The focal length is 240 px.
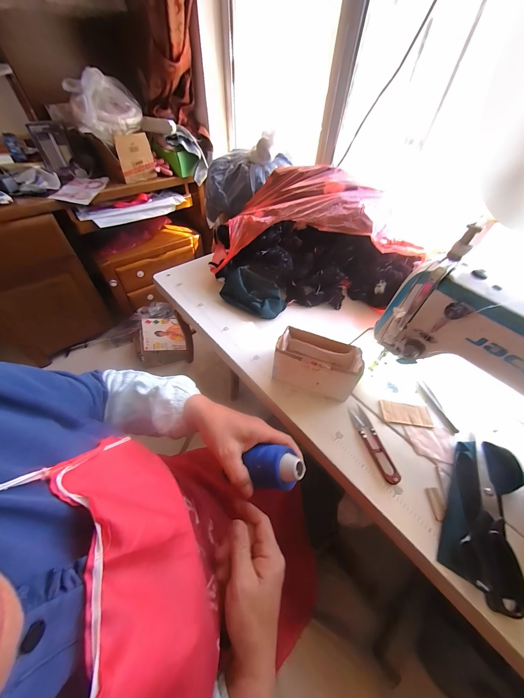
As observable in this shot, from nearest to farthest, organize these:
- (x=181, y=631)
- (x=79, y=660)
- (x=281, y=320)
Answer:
(x=79, y=660), (x=181, y=631), (x=281, y=320)

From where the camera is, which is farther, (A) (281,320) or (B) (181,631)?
(A) (281,320)

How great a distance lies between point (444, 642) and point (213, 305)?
0.999 metres

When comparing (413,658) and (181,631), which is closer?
(181,631)

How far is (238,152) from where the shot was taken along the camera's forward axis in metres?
0.794

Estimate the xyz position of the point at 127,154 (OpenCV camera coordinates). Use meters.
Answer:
(-0.591, -0.858, 1.047)

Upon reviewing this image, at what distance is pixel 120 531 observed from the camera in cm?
18.1

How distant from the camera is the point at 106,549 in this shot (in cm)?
16.6

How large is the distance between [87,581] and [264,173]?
96.6 centimetres

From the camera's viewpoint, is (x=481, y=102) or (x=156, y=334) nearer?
(x=481, y=102)

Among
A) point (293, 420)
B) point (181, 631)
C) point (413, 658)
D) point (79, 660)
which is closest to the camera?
point (79, 660)

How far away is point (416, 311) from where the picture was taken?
0.312m

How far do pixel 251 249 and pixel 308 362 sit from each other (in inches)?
13.18

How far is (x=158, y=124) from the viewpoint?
1.099 metres

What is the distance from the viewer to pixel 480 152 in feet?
2.926

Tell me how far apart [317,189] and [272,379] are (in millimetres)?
487

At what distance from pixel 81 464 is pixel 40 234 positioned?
4.242ft

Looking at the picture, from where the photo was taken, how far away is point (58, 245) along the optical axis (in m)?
1.090

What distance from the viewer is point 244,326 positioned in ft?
1.707

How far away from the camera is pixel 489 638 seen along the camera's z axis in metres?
0.257

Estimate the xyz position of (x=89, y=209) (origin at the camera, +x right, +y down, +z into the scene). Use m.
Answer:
(-0.799, -0.650, 1.103)

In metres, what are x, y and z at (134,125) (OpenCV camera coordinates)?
(-0.552, -0.968, 1.031)

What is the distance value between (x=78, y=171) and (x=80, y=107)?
0.261 m
